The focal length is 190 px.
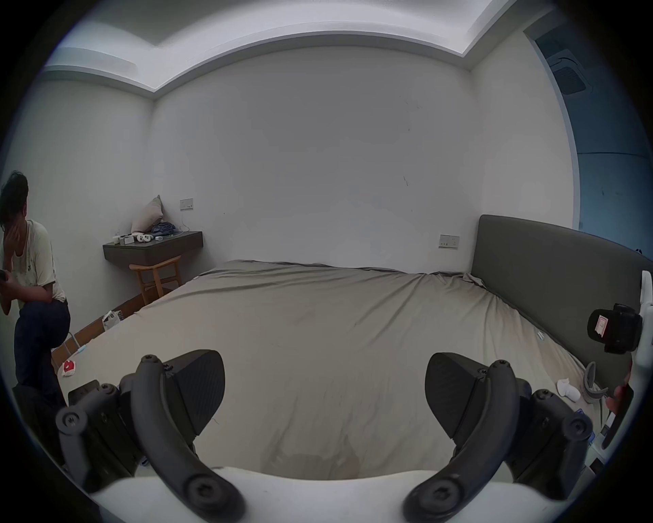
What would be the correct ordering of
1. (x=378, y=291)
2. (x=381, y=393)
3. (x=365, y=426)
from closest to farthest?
1. (x=365, y=426)
2. (x=381, y=393)
3. (x=378, y=291)

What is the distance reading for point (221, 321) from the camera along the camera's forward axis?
673 mm

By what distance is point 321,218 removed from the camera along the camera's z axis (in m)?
1.33

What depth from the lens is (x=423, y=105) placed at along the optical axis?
39.49 inches

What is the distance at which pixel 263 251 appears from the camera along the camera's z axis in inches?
56.84

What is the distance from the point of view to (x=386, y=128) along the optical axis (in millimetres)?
1104

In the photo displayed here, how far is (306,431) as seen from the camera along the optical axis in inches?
12.02

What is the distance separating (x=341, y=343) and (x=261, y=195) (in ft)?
3.85

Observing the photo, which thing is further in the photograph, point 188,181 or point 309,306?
point 188,181

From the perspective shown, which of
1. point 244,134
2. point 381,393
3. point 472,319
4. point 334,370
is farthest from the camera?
point 244,134

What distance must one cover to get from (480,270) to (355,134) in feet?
4.40

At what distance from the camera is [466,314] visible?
2.476 feet

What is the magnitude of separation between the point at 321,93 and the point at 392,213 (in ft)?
3.44

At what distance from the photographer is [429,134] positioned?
1.07 m

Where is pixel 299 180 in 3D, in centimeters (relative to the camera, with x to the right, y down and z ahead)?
(-18.9, -57.5, 127.2)

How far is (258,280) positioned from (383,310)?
2.377ft

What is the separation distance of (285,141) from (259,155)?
0.728 ft

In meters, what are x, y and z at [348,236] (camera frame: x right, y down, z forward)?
(0.156, -0.181, 1.349)

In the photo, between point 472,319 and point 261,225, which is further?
point 261,225

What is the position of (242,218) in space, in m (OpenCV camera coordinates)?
(-0.653, -0.340, 1.390)

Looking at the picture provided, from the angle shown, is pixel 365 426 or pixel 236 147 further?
pixel 236 147

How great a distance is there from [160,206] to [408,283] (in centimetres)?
220.9

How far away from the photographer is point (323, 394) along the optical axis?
410 mm
